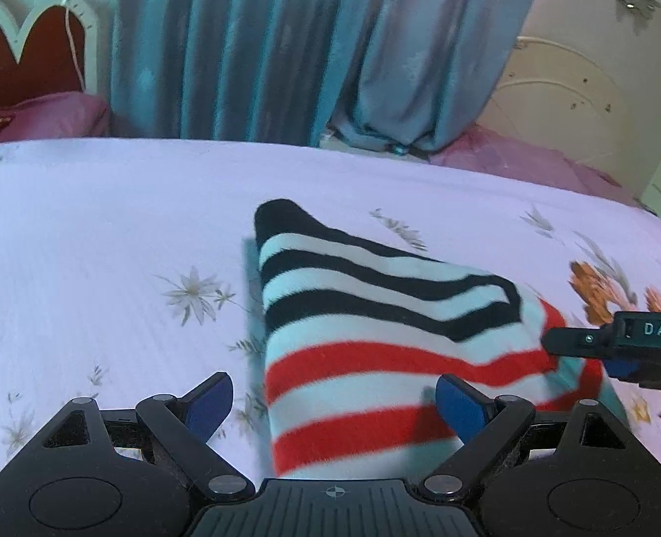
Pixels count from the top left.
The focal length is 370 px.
Q: What distance is pixel column 488, row 153 from the camera at?
A: 135.1 cm.
Q: What's the camera depth reading for pixel column 165, row 283?
A: 23.8 cm.
Q: Which object has the greater depth, pixel column 574, row 119 or pixel column 460, row 298?
A: Pixel column 574, row 119.
Q: Looking at this photo, what's the depth of pixel column 141, row 305?
A: 21.9 cm.
